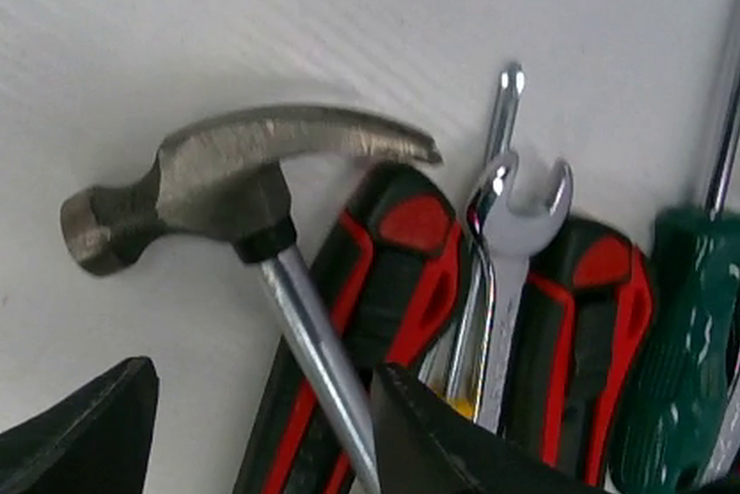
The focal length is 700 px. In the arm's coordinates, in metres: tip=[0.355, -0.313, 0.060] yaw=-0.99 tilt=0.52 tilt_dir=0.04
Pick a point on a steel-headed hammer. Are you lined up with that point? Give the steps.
Steel-headed hammer: at (233, 182)
Spot straight below the gripper: (225, 300)
Error right in the image ≈ 0.000 m
Error up in the image ≈ 0.036 m
Image right, in the arm's axes = (cos(yaw), sin(yaw)) = (cos(-0.99), sin(-0.99)) = (0.549, -0.836)
Image up, in the arm's axes = (-sin(yaw), cos(yaw)) = (0.836, 0.549)
Move = error right × image right + error up × image up = 0.000 × (0.549, -0.836) + 0.036 × (0.836, 0.549) = (0.030, 0.020) m
New position = tip + move = (0.355, -0.313) + (0.030, 0.020) = (0.385, -0.293) m
Distance to move = √(0.030² + 0.020²) = 0.036 m
Lined up (within 0.02 m)? 0.036 ≥ 0.02, so no
